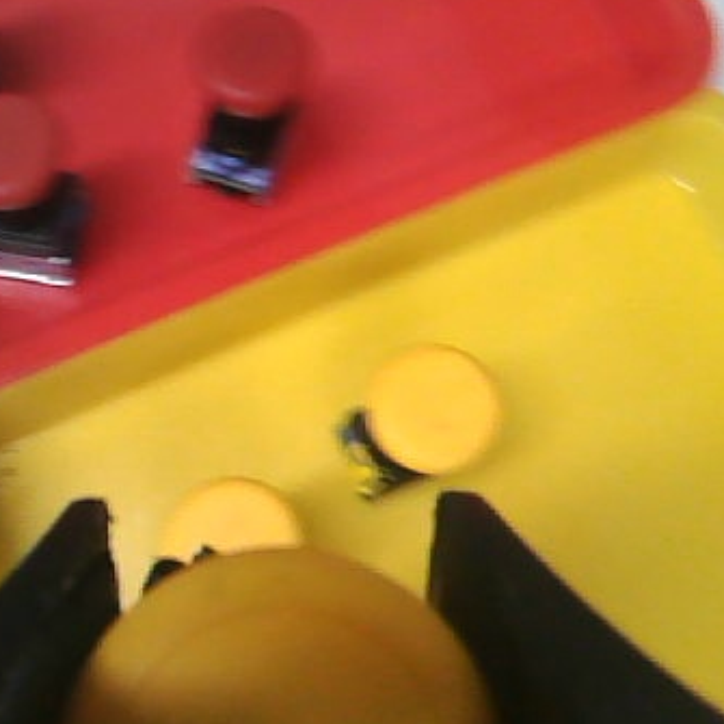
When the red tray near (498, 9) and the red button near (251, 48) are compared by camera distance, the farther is the red tray.
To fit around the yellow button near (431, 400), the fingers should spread 3.6 centimetres.
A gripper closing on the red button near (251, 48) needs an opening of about 3.6 centimetres.
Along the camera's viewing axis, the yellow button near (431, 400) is 30.4 centimetres out.
